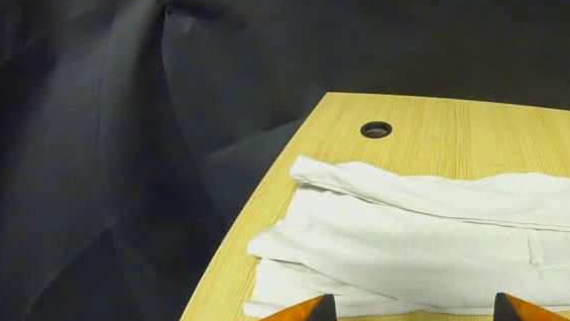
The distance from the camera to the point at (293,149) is 53.8 cm.
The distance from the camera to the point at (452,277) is 27.2 cm.
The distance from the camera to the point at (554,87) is 41.1 cm.
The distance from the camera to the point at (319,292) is 30.7 cm.
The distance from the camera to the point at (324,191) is 41.4 cm.
